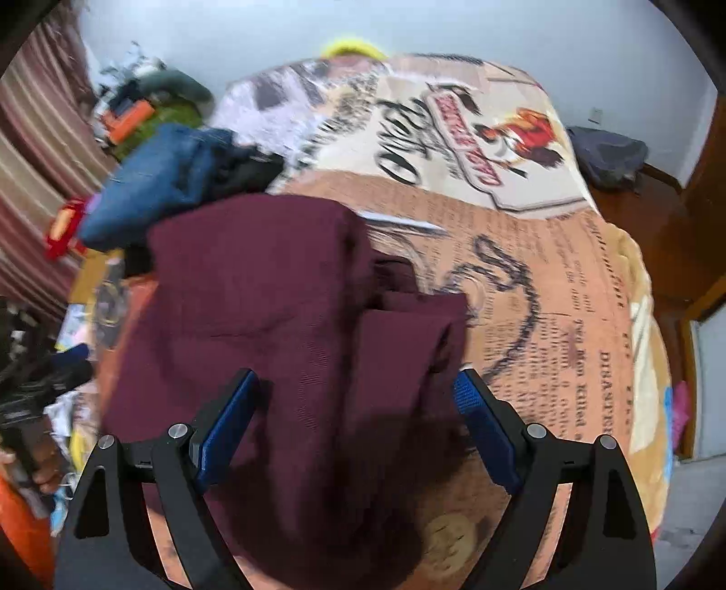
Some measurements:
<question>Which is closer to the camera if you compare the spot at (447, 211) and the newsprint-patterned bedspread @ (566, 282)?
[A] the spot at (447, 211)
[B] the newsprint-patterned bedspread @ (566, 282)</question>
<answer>B</answer>
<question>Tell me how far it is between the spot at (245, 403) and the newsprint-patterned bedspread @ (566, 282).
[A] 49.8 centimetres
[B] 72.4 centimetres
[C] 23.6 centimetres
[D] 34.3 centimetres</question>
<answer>C</answer>
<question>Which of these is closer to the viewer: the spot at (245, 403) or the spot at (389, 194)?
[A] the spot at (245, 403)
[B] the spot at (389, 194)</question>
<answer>A</answer>
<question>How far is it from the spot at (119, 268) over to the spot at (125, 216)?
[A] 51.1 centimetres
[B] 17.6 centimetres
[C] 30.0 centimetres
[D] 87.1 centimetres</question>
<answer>B</answer>
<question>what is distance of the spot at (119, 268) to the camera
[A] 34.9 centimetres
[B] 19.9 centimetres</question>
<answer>A</answer>
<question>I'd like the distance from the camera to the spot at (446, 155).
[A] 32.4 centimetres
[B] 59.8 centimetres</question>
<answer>A</answer>
